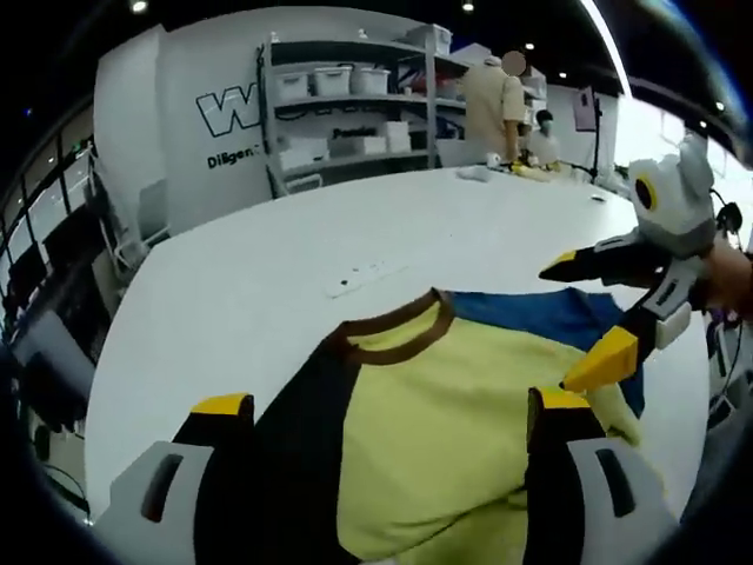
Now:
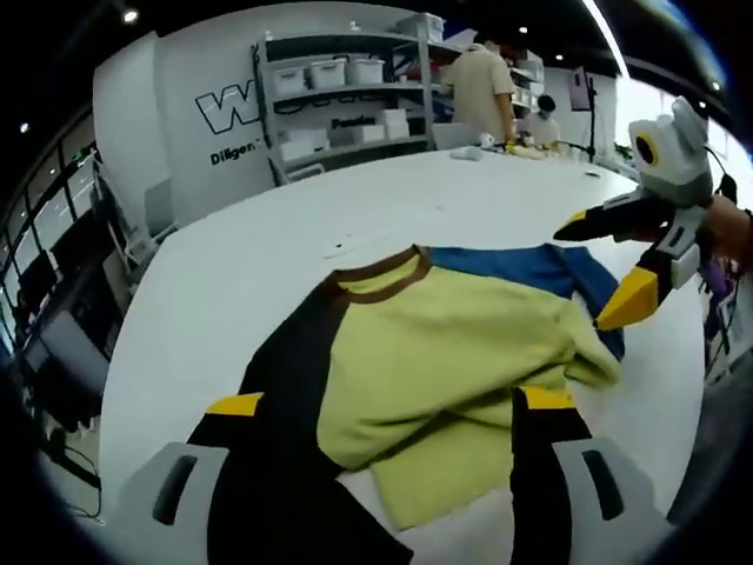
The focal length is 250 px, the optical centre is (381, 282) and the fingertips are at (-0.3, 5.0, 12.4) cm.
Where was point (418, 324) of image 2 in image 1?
[441, 393]
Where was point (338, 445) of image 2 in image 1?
[359, 542]
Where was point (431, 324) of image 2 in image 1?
[455, 393]
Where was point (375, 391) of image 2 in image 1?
[398, 481]
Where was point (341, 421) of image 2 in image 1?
[362, 517]
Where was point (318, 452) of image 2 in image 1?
[335, 544]
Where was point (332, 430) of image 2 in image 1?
[352, 525]
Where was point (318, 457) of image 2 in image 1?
[336, 546]
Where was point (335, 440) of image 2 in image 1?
[356, 536]
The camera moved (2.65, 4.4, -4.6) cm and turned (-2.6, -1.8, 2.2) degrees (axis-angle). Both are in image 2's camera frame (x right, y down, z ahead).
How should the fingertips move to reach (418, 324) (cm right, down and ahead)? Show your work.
Same point in image 1: (441, 393)
Lens distortion: too large to triangulate
Estimated depth ≈ 23.9 cm
Right of the camera = (x − centre x) × depth ÷ focal length = (418 − 381) × 23.9 ÷ 250 = 3.5 cm
Down from the camera = (y − centre y) × depth ÷ focal length = (324 − 282) × 23.9 ÷ 250 = 4.0 cm
Offset = (right, down, depth) − fingertips = (3.5, 4.0, 23.9) − (-0.3, 5.0, 12.4) = (3.8, -1.0, 11.5) cm
If I closed now, would that point be between the fingertips? no
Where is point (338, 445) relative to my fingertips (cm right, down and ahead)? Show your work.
Same point in image 1: (359, 542)
Lens distortion: too large to triangulate
Estimated depth ≈ 14.2 cm
Right of the camera ≈ -2.9 cm
Down from the camera ≈ 11.1 cm
Offset = (right, down, depth) − fingertips = (-2.9, 11.1, 14.2) − (-0.3, 5.0, 12.4) = (-2.6, 6.1, 1.8) cm
If I closed now, would that point be between the fingertips? no
